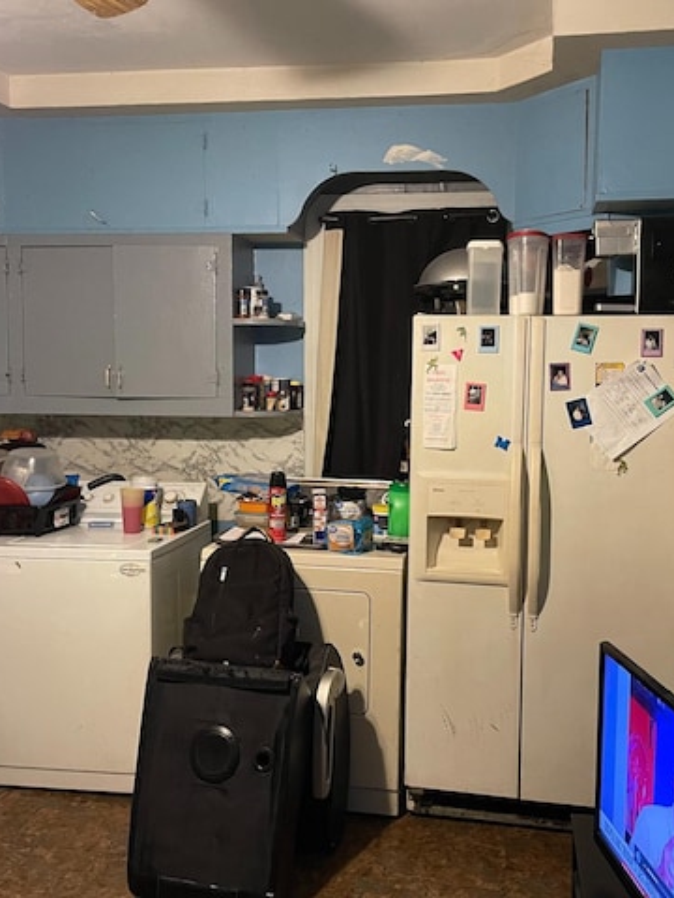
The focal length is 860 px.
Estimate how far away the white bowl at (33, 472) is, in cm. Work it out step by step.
Endpoints: (1, 469), (64, 470)
Real size ≈ 25.1 cm
Apparent size = √((64 - 1)² + (470 - 469)²) = 63 px
Depth = focal length × real size / apparent size = 860 × 25.1 / 63 = 342.6 cm
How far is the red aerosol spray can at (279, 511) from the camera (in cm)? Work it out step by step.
Endpoints: (278, 470), (278, 544)
Real size ≈ 28.1 cm
Apparent size = 544 - 470 = 74 px
Depth = focal length × real size / apparent size = 860 × 28.1 / 74 = 326.6 cm
